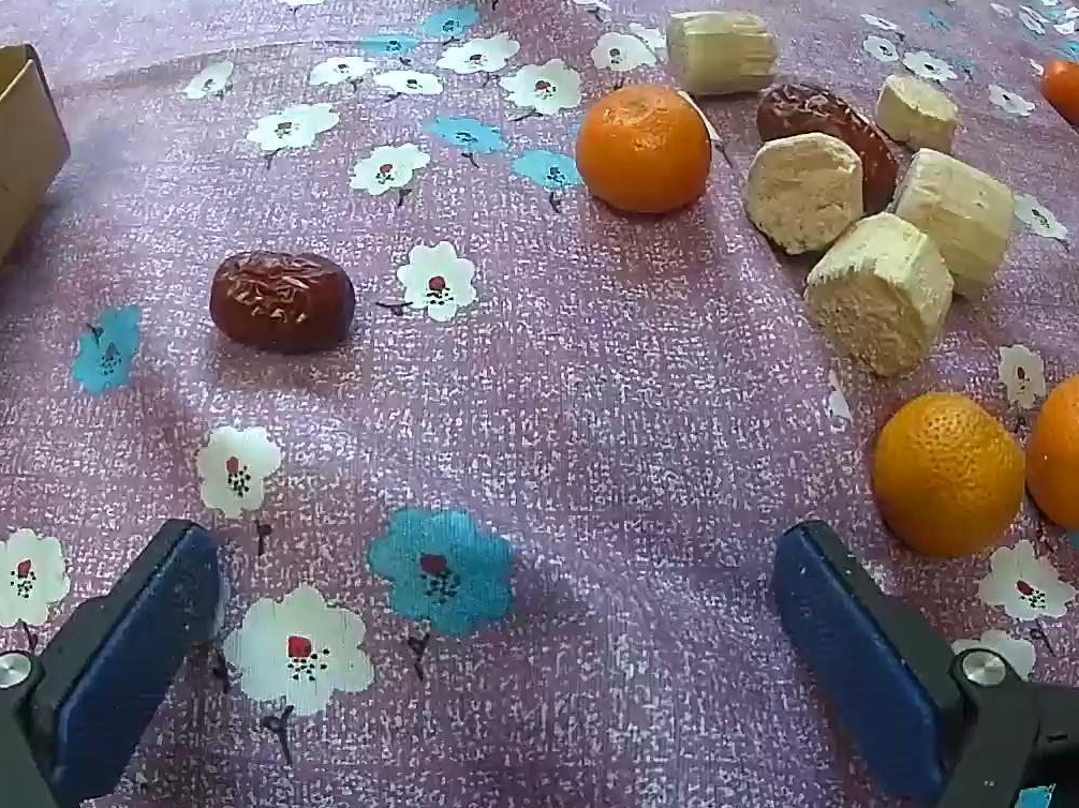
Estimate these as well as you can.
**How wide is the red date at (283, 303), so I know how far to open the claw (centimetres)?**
2 cm

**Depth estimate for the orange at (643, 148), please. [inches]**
6 in

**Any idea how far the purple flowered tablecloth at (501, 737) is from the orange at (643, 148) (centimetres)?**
13 cm

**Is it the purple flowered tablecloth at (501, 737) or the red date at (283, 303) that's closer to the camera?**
The purple flowered tablecloth

